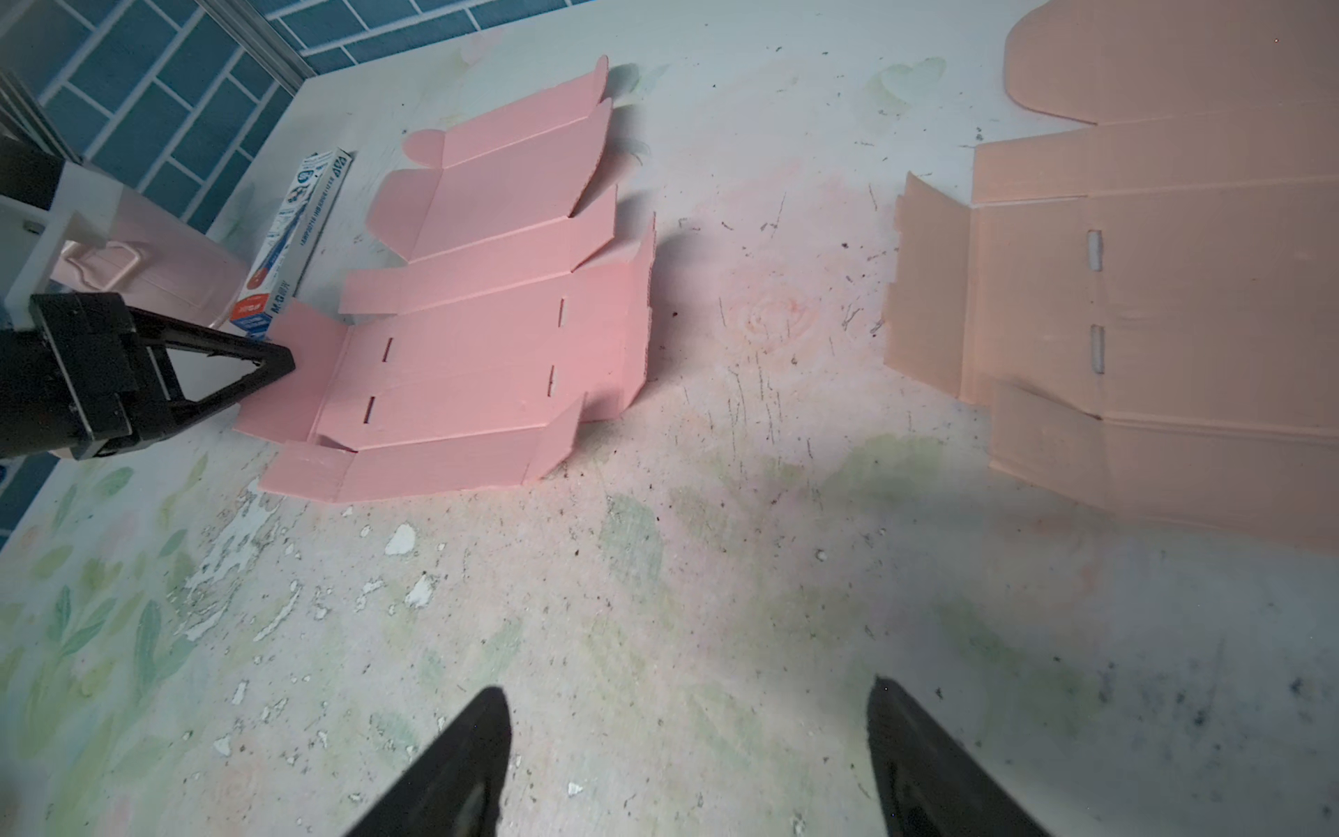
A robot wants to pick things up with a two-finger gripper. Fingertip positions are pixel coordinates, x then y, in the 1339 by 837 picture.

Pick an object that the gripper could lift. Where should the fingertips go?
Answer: [[1025, 373], [1030, 534]]

